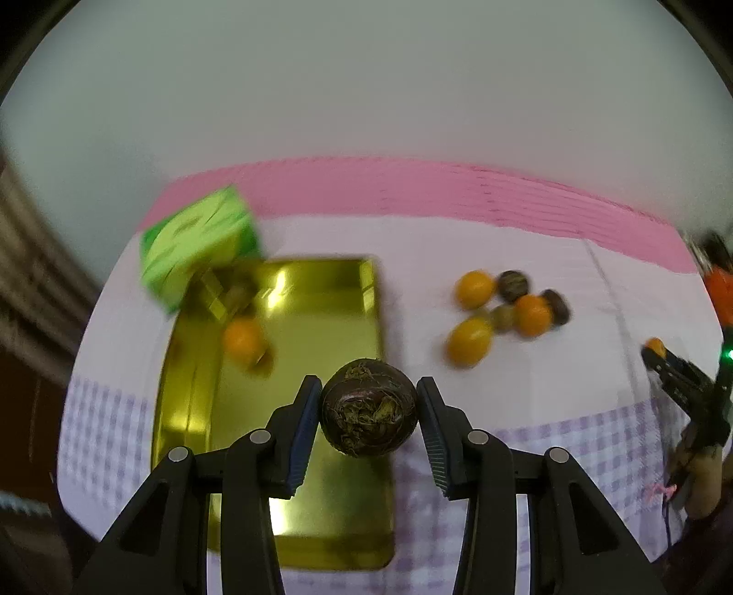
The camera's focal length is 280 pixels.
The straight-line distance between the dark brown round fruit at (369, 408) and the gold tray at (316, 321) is 17 cm.
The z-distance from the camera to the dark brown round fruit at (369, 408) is 10 cm.
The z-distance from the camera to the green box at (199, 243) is 23 cm.
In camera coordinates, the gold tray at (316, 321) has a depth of 26 cm.
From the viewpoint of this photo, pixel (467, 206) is 35 cm away.
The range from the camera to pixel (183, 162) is 39 cm.
